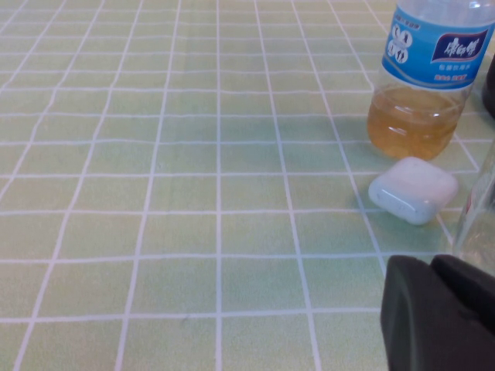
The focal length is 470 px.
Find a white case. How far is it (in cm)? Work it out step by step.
Position in the image: (413, 189)
Edge pixels: (382, 174), (444, 205)
Size in the image = √((444 − 382)² + (205 − 174)²) = 69 px
Real size ≈ 4.3 cm
Depth = focal length × real size ÷ size in the image = 470 × 4.3 ÷ 69 = 29.3 cm
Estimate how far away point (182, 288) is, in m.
0.262
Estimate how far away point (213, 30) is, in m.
0.530
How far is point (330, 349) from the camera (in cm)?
23.5
